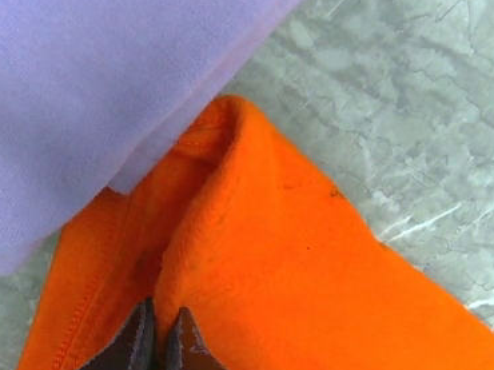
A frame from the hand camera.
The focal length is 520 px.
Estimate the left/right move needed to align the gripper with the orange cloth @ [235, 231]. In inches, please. 0.8 inches to the right
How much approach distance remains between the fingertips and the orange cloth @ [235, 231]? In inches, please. 1.2 inches
